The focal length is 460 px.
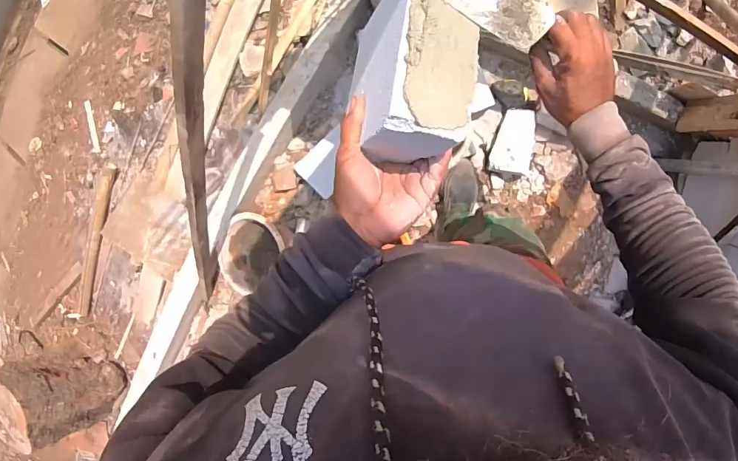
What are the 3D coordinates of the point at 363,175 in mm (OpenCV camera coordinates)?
(-6, -55, 459)

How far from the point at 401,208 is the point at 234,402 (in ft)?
0.853

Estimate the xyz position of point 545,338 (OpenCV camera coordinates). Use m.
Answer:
(0.111, 0.073, 0.274)

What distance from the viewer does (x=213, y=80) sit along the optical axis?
153.7 centimetres

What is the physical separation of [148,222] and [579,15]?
1497 millimetres

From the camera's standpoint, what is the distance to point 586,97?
428 mm

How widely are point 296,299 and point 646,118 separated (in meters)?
1.327

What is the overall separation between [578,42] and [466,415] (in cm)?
38.8

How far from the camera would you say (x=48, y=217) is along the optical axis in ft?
5.848

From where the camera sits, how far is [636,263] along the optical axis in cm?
42.0

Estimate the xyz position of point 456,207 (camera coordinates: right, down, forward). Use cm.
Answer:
(25.6, -6.4, 132.3)

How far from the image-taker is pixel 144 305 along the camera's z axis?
1.700 metres

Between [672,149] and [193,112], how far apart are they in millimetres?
1425

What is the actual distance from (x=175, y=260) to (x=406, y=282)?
138.3 centimetres

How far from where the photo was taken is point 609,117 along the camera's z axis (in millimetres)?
437

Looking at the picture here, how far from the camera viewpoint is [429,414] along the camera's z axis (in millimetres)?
218

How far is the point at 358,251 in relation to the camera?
45.0 cm

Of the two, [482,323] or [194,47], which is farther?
[194,47]

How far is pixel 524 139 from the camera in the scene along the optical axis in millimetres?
1363
